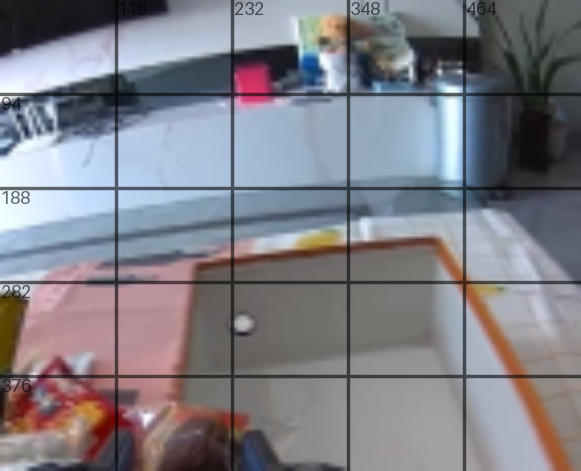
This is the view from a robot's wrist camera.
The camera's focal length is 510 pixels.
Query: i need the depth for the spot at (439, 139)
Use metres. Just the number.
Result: 1.743
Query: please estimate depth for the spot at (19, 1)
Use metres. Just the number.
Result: 1.597
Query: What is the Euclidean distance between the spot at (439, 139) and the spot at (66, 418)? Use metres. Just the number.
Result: 1.615
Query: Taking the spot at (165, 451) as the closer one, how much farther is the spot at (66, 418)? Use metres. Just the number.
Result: 0.260
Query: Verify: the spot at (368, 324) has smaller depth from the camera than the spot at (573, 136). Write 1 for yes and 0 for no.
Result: 1
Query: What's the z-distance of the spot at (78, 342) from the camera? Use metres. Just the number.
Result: 0.523
